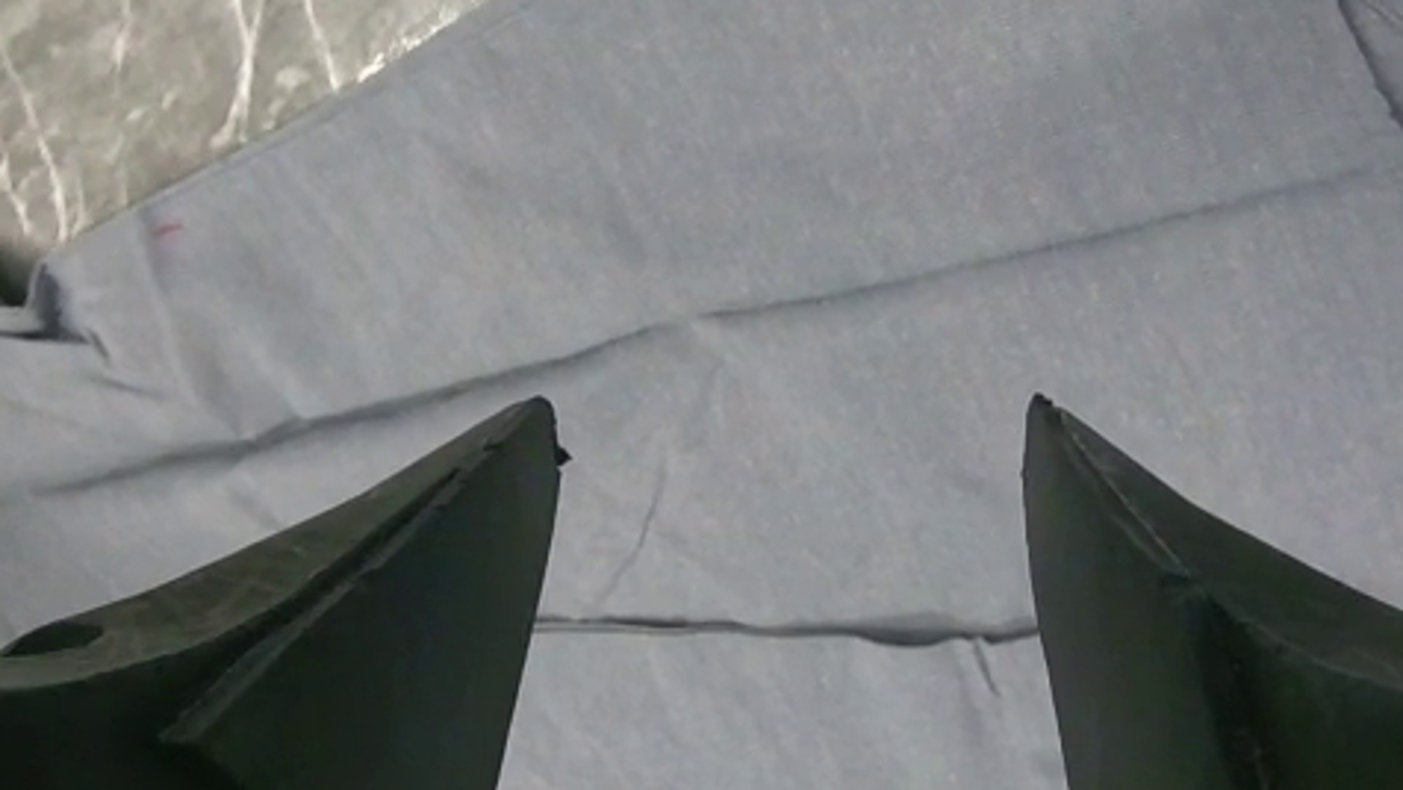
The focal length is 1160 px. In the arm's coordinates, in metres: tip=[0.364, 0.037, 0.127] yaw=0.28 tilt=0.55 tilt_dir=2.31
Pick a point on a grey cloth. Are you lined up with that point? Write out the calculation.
Grey cloth: pixel (1015, 81)
Going straight down, the gripper lands at: (944, 181)
Error right in the picture ≈ 0.015 m
Error up in the picture ≈ 0.023 m
Picture right, in the arm's axes = (cos(yaw), sin(yaw)) = (cos(0.28), sin(0.28)) = (0.961, 0.276)
Picture up, in the arm's axes = (-sin(yaw), cos(yaw)) = (-0.276, 0.961)
Move = error right * picture right + error up * picture up = 0.015 * (0.961, 0.276) + 0.023 * (-0.276, 0.961) = (0.008, 0.026) m
Goal = tip + move = (0.364, 0.037) + (0.008, 0.026) = (0.372, 0.063) m
Distance to move = sqrt(0.008^2 + 0.026^2) = 0.027 m
Lined up (within 0.02 m)? 0.027 >= 0.02, so no
